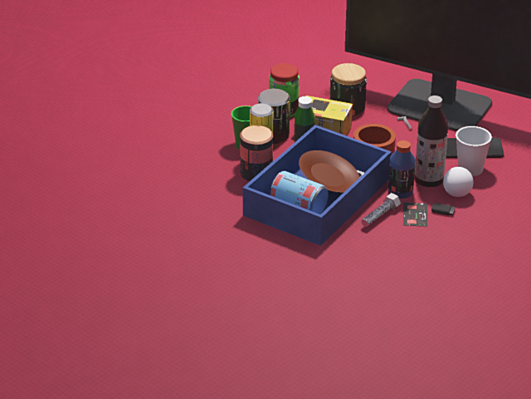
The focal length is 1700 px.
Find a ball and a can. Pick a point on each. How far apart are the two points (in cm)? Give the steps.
Ball: at (458, 182), depth ~ 374.2 cm
Can: at (299, 192), depth ~ 367.9 cm
Offset across the image ~ 35.2 cm
Depth offset = 374.2 - 367.9 = 6.3 cm
Total distance = sqrt(offset across the image**2 + depth offset**2) = sqrt(35.2**2 + 6.3**2) = 35.8 cm
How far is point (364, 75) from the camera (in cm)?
401.5
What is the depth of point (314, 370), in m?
3.305
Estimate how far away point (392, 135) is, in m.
3.902
